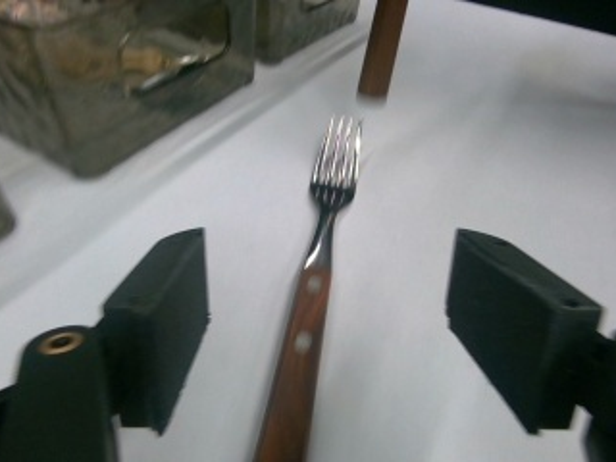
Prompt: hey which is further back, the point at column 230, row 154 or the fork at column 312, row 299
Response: the point at column 230, row 154

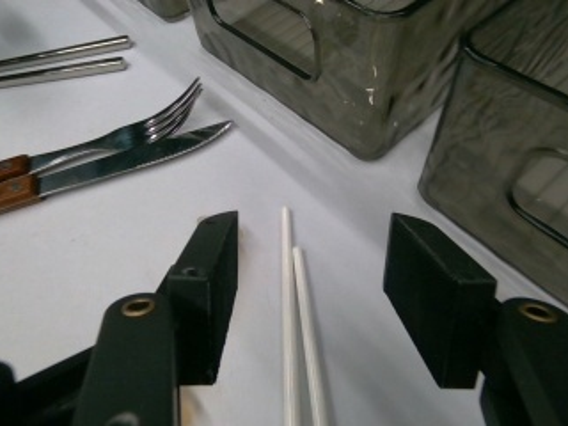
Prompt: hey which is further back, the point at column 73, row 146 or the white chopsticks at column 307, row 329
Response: the point at column 73, row 146

